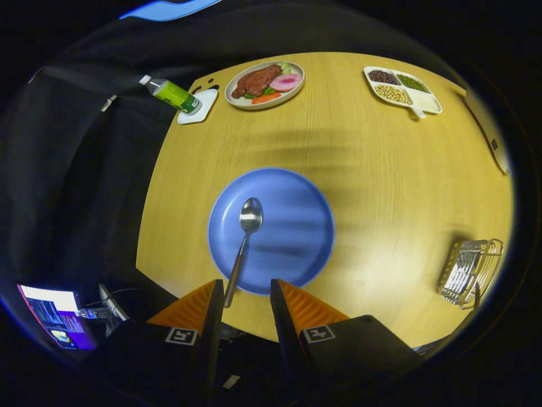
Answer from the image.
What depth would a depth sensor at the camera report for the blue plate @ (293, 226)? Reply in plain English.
It's 272 mm away.

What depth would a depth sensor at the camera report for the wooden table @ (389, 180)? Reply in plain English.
Approximately 236 mm.

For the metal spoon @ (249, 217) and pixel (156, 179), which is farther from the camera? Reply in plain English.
That's pixel (156, 179).

